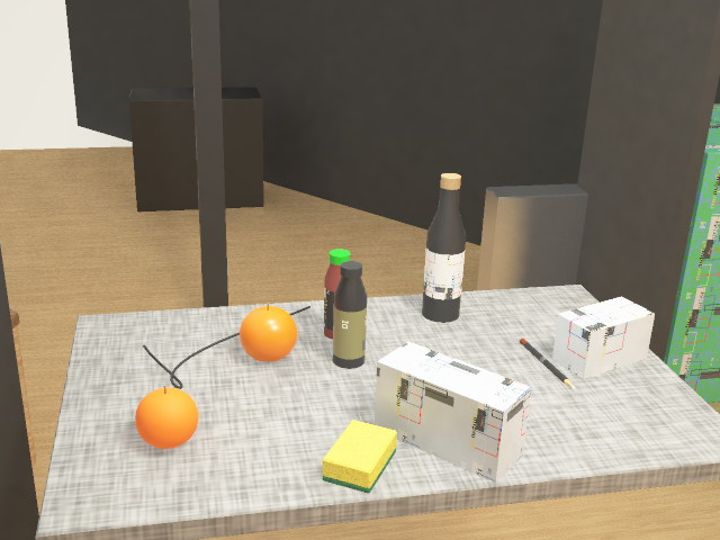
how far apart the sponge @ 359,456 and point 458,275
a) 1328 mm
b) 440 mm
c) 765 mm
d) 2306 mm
b
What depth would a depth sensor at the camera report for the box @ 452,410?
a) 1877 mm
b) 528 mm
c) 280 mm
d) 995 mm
d
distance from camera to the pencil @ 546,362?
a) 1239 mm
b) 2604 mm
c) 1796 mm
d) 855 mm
a
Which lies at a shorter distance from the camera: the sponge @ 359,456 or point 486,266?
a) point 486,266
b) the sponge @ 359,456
b
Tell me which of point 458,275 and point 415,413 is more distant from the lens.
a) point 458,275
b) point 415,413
a
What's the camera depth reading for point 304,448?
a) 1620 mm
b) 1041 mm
b
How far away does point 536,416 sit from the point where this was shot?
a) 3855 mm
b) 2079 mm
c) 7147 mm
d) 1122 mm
d
